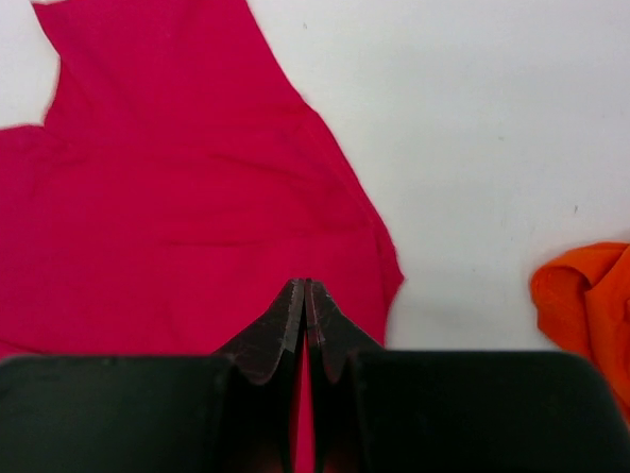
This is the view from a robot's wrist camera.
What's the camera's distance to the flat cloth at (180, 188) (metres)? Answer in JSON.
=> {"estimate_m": 0.320}
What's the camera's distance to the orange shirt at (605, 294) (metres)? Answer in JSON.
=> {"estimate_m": 0.277}
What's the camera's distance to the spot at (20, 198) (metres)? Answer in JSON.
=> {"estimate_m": 0.326}
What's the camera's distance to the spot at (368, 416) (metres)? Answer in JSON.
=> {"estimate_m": 0.031}
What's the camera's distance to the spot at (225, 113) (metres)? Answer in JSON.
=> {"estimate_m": 0.324}
